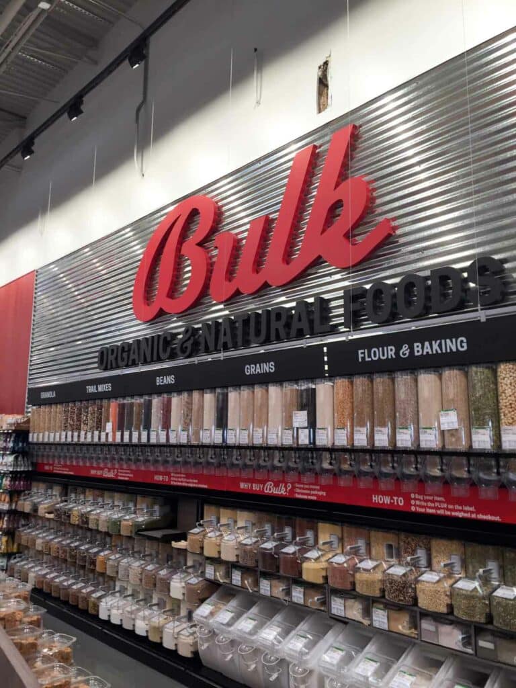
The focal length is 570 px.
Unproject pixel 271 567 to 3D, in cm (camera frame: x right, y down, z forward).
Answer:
(7, 117, 297)

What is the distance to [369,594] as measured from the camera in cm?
249

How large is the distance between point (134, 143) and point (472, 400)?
4.59 m

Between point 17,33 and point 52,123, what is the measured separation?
1701mm

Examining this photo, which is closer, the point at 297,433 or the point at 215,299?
the point at 297,433

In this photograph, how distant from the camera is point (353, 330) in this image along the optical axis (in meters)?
3.25

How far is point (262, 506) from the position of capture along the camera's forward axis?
131 inches

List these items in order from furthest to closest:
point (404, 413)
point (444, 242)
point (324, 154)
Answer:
point (324, 154) > point (444, 242) > point (404, 413)

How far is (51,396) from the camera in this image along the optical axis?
4.98 m

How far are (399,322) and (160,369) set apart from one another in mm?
1588

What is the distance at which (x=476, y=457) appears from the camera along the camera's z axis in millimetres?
2268

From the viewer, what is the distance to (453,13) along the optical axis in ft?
10.2

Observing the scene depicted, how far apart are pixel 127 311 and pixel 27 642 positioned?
10.7 feet

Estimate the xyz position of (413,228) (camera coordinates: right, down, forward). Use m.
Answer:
(0.85, -0.63, 3.10)

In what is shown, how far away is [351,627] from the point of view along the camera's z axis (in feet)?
8.97

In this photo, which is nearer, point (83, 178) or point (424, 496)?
point (424, 496)

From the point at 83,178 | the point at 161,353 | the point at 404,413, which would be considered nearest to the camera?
the point at 404,413

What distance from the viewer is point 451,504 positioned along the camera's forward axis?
2.40 meters

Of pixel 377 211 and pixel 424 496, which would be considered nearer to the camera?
pixel 424 496

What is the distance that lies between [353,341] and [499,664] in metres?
1.37

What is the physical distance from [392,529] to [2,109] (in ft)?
26.0

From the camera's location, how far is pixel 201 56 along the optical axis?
5.03m

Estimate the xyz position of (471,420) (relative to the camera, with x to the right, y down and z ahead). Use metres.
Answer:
(0.86, 0.31, 2.28)
